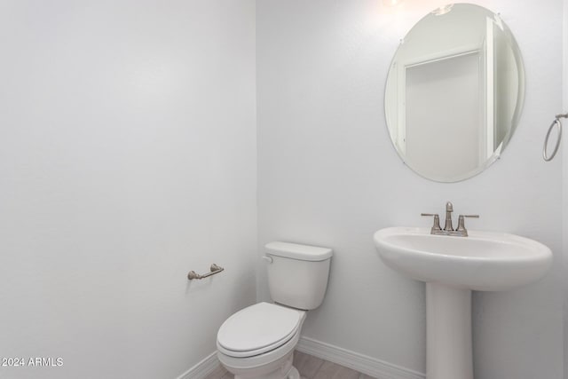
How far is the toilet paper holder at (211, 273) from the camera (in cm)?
153.4
